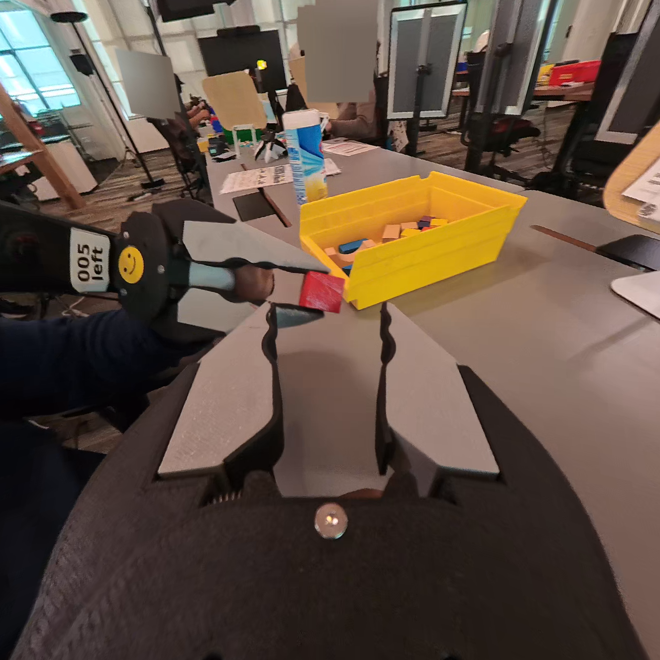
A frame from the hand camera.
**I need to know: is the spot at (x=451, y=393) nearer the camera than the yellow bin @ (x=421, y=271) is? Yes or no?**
Yes

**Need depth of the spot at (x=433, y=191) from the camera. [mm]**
Approx. 555 millimetres

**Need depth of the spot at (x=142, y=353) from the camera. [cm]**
Approx. 33.9 centimetres

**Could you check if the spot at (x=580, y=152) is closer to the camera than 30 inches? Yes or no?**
No

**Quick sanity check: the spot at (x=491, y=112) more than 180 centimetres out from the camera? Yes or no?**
No

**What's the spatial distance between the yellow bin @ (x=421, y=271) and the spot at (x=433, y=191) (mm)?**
Approx. 248 millimetres

